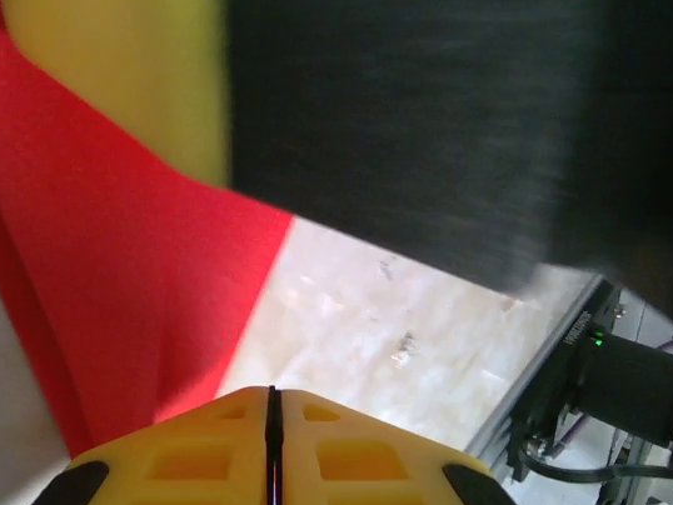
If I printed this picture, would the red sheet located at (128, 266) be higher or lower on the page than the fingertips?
higher
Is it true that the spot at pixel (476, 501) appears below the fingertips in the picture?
yes
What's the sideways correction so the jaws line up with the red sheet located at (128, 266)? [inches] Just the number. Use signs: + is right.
-1.1
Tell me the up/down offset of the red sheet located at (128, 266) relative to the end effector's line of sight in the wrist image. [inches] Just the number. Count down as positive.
-1.1
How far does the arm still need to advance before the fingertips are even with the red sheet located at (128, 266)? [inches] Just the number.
0.3
